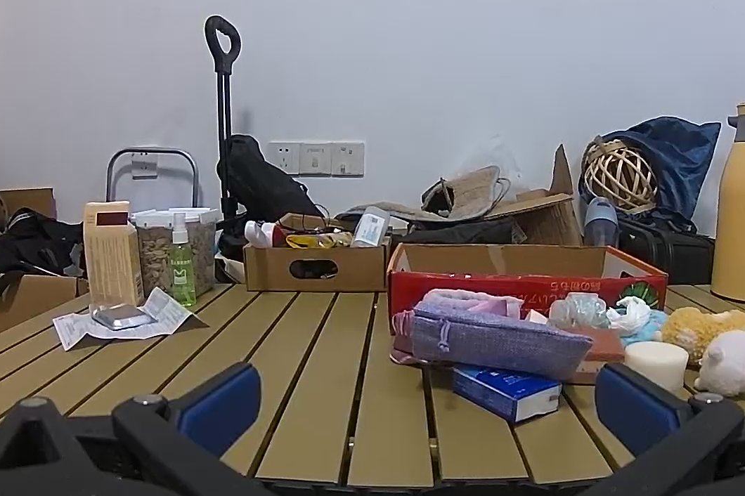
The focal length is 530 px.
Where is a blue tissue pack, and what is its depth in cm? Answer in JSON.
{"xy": [507, 392], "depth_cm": 37.4}
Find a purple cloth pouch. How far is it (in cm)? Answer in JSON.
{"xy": [503, 343], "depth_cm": 39.1}
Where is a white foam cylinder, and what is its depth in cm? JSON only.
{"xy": [658, 364], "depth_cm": 42.6}
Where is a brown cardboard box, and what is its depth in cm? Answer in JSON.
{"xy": [313, 262], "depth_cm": 76.8}
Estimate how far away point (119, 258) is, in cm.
62.8
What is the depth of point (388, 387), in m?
0.445
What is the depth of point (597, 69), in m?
1.346
